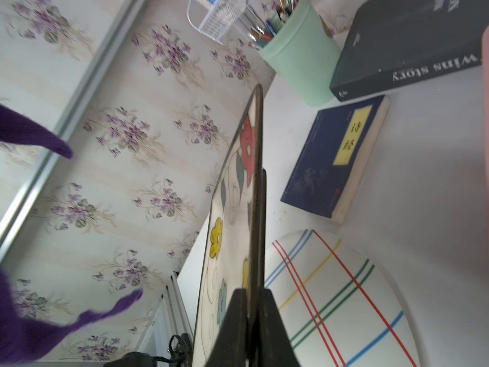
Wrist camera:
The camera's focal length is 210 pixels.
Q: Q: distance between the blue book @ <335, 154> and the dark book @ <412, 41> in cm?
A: Straight line: 16.5 cm.
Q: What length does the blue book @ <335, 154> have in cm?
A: Looks like 18.4 cm.
